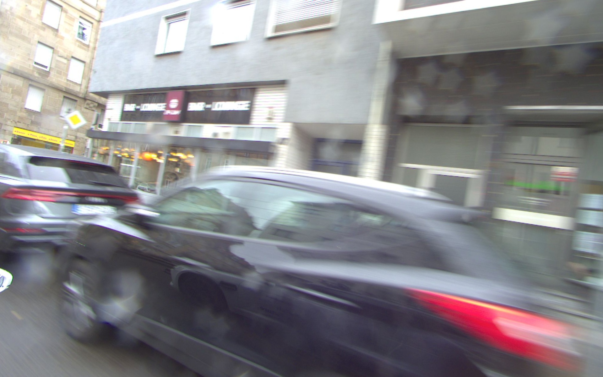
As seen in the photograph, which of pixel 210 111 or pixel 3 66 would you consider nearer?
pixel 210 111

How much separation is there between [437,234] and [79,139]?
31829 millimetres

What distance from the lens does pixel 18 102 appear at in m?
22.6

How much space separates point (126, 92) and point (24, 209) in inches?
385

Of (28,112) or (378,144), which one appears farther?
(28,112)

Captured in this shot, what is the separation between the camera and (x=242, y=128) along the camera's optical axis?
28.7ft

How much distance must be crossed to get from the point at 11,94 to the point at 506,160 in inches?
1194

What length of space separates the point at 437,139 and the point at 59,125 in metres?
29.2

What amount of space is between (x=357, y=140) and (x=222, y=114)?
4063mm

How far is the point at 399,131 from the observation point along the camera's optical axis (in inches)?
260

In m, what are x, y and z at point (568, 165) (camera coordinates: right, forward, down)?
(4.53, 5.29, -0.51)

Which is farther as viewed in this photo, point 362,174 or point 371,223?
point 362,174

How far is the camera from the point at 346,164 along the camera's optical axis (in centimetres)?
811

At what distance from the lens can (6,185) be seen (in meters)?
3.96

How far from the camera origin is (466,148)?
6.29 m

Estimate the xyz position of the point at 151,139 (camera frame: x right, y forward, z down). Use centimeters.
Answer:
(-493, 1011, -182)

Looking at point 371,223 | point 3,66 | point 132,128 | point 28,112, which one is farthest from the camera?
point 28,112

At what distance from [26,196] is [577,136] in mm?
9123

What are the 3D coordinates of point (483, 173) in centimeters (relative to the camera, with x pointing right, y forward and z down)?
(354, 608, -43)

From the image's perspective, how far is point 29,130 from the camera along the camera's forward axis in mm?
23472

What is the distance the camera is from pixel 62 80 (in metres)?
24.6

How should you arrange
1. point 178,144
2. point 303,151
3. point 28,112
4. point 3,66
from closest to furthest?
point 303,151, point 178,144, point 3,66, point 28,112

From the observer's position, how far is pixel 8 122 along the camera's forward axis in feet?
73.1
